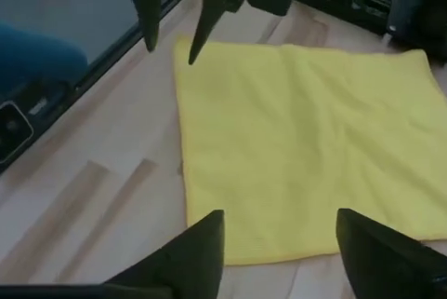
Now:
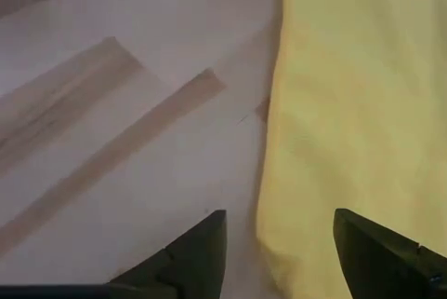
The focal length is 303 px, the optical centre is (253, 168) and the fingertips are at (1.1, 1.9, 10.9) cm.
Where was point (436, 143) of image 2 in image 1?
[296, 150]
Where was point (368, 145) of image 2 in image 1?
[248, 167]
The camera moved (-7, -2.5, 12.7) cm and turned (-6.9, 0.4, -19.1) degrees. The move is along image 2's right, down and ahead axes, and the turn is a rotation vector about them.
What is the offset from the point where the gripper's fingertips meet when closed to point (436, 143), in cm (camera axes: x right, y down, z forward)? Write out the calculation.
In image 1: (296, 150)
Lens distortion: small
With the camera's turn undone = (296, 150) rotated by (6.9, -0.4, 19.1) degrees = (304, 129)
Disparity in x = 304 - 436 = -132 px
Pixels from centre = 304 - 253 = 51 px
Depth = (focal length * move right - pixels from centre * move ahead) / disparity = (303 * (-7) - 51 * 12.7) / (-132) = (-2121 - 647.7) / (-132) = -2768.7 / (-132) = 21.0 cm
Right of the camera = (x - centre x) * depth / focal length = (436 - 253) * 21.0 / 303 = 12.7 cm
Down from the camera = (y - centre y) * depth / focal length = (143 - 168) * 21.0 / 303 = -1.7 cm
Offset = (right, down, depth) - fingertips = (12.7, -1.7, 21.0) - (1.1, 1.9, 10.9) = (11.6, -3.6, 10.1) cm
Between the fingers? no
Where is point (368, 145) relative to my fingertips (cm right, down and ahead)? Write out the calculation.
In image 1: (248, 167)
Lens distortion: small
With the camera's turn undone = (248, 167) rotated by (6.9, -0.4, 19.1) degrees = (253, 129)
Disparity in x = 253 - 368 = -115 px
Pixels from centre = 253 - 253 = 0 px
Depth = (focal length * move right - pixels from centre * move ahead) / disparity = (303 * (-7) - 0 * 12.7) / (-115) = (-2121 - 0) / (-115) = -2121 / (-115) = 18.4 cm
Right of the camera = (x - centre x) * depth / focal length = (368 - 253) * 18.4 / 303 = 7.0 cm
Down from the camera = (y - centre y) * depth / focal length = (145 - 168) * 18.4 / 303 = -1.4 cm
Offset = (right, down, depth) - fingertips = (7.0, -1.4, 18.4) - (1.1, 1.9, 10.9) = (5.9, -3.3, 7.5) cm
Between the fingers? no
